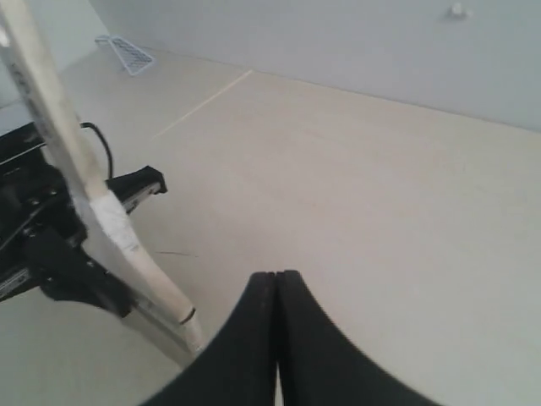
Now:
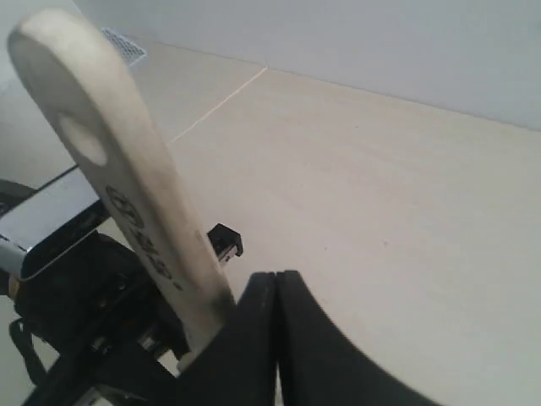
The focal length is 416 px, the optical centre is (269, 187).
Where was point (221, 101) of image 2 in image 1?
[209, 98]
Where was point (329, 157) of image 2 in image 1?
[287, 142]
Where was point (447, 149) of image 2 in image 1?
[384, 132]
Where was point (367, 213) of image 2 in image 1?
[308, 185]
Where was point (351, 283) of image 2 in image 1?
[282, 239]
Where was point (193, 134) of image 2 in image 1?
[180, 127]
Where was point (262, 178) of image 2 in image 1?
[229, 160]
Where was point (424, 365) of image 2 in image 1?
[325, 298]
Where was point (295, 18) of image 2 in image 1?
[269, 21]
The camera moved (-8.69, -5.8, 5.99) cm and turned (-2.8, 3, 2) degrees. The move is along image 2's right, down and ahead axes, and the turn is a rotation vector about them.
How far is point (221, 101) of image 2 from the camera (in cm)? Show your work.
Same point in image 1: (209, 98)
Lens distortion: small
Corrected for the turn = (209, 98) rotated by (2.8, -3, -2) degrees = (182, 78)
Disparity in x = 182 - 221 = -39 px
Pixels from centre = 182 - 269 = -87 px
Depth = (focal length × move right - pixels from centre × move ahead) / disparity = (416 × (-8.69) - (-87) × 5.99) / (-39) = (-3615.04 - (-521.13)) / (-39) = -3093.91 / (-39) = 79.3 cm
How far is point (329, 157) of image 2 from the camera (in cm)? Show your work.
Same point in image 1: (287, 142)
Lens distortion: small
Corrected for the turn = (287, 142) rotated by (2.8, -3, -2) degrees = (263, 121)
Disparity in x = 263 - 329 = -66 px
Pixels from centre = 263 - 269 = -6 px
Depth = (focal length × move right - pixels from centre × move ahead) / disparity = (416 × (-8.69) - (-6) × 5.99) / (-66) = (-3615.04 - (-35.94)) / (-66) = -3579.1 / (-66) = 54.2 cm
